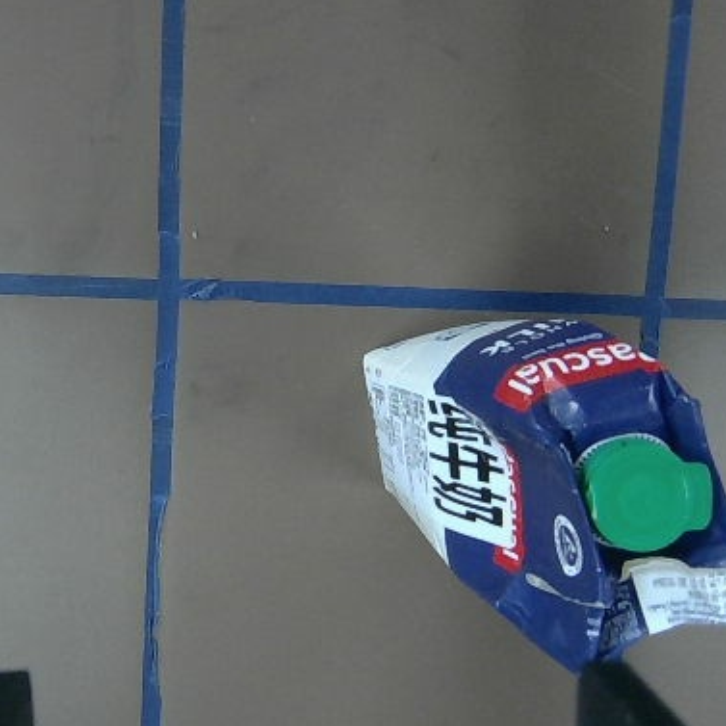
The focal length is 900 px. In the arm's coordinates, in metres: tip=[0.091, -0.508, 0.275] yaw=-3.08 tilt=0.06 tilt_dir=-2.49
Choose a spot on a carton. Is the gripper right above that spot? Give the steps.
Carton: pixel (559, 478)
Spot straight below the gripper: (233, 435)
Offset right in the image ≈ 0.087 m
Offset up in the image ≈ 0.014 m, after correcting for the viewing angle (in raw pixels, the point is below the landing spot)
Image right, in the arm's axes = (cos(yaw), sin(yaw)) = (cos(-3.08), sin(-3.08)) = (-0.998, -0.062)
Image up, in the arm's axes = (-sin(yaw), cos(yaw)) = (0.062, -0.998)
Move = offset right × image right + offset up × image up = 0.087 × (-0.998, -0.062) + 0.014 × (0.062, -0.998) = (-0.086, -0.019) m
New position = tip + move = (0.091, -0.508) + (-0.086, -0.019) = (0.005, -0.527) m
Distance to move = √((-0.086)² + (-0.019)²) = 0.088 m
Lined up (within 0.02 m)? 0.088 ≥ 0.02, so no
